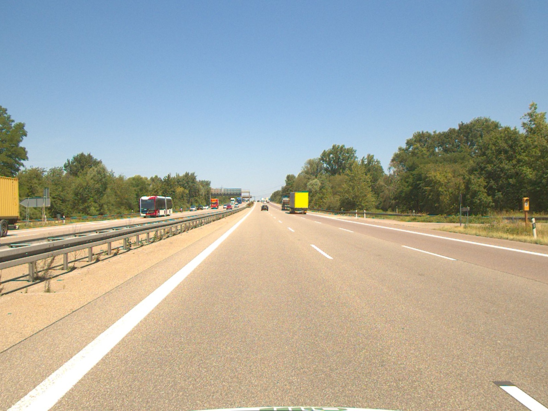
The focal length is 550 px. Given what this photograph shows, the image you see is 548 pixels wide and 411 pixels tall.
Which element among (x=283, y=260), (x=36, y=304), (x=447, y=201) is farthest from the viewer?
(x=447, y=201)

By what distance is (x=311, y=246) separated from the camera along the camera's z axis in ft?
70.9

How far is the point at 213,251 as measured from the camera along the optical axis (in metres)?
18.9

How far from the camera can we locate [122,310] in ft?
26.8

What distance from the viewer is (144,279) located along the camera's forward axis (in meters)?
11.4

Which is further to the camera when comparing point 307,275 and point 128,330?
point 307,275

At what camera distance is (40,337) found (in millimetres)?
6440

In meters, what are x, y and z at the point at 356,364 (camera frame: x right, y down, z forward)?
(0.81, 1.50, 5.48)

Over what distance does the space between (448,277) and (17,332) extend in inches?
354

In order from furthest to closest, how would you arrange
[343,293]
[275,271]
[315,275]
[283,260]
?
[283,260] > [275,271] > [315,275] > [343,293]

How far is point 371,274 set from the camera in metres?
12.5

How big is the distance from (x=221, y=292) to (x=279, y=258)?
6702mm

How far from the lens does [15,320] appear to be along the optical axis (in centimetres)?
743

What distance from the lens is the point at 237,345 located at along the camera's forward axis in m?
6.05

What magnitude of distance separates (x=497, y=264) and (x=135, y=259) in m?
10.2

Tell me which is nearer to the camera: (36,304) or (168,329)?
(168,329)

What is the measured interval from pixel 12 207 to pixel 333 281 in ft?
101

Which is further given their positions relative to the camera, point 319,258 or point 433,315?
point 319,258

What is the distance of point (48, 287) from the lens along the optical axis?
410 inches

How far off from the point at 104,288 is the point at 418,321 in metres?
5.80

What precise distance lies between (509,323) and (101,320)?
18.0 ft

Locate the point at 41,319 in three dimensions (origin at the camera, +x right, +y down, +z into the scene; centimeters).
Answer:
(-310, 145, 740)

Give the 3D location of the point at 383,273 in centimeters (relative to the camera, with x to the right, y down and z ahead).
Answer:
(258, 152, 1309)
